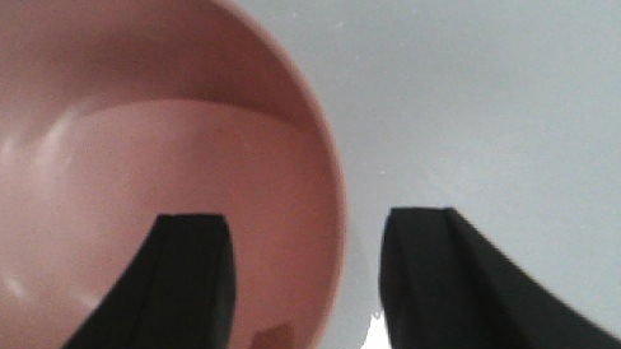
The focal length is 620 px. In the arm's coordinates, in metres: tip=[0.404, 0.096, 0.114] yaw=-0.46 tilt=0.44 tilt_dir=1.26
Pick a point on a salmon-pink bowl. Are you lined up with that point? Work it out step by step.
Salmon-pink bowl: pixel (79, 96)
Going straight down, the gripper lands at: (324, 203)
Offset right in the picture ≈ -0.075 m
Offset up in the picture ≈ 0.037 m
Picture right, in the arm's axes = (cos(yaw), sin(yaw)) = (cos(-0.46), sin(-0.46)) = (0.896, -0.444)
Picture up, in the arm's axes = (-sin(yaw), cos(yaw)) = (0.444, 0.896)
Move = offset right · picture right + offset up · picture up = -0.075 · (0.896, -0.444) + 0.037 · (0.444, 0.896) = (-0.051, 0.066) m
New position = tip + move = (0.404, 0.096) + (-0.051, 0.066) = (0.353, 0.162) m
Length of the move = √((-0.051)² + 0.066²) = 0.083 m
Lined up (within 0.02 m)? 0.083 ≥ 0.02, so no
